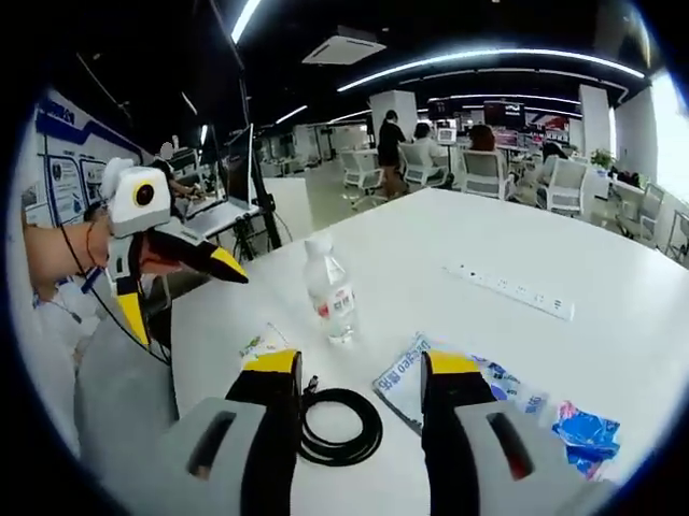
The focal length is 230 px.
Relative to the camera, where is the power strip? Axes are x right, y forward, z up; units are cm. (34.9, 30.1, -9.9)
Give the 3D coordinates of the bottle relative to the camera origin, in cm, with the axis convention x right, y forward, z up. (-3.4, 27.2, -4.3)
